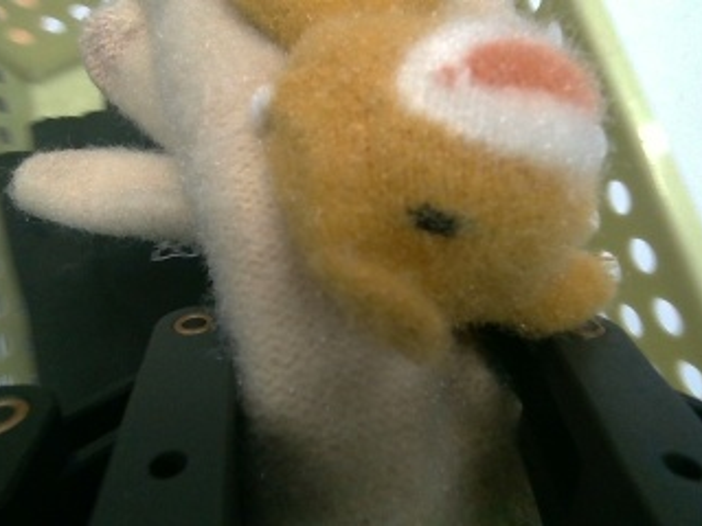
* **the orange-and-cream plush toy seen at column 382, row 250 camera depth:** 0.064m
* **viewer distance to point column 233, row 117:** 0.074m
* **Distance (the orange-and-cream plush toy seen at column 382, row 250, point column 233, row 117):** 0.033m
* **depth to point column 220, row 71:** 0.077m
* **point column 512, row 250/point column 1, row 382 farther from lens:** point column 1, row 382
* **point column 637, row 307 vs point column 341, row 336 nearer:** point column 341, row 336
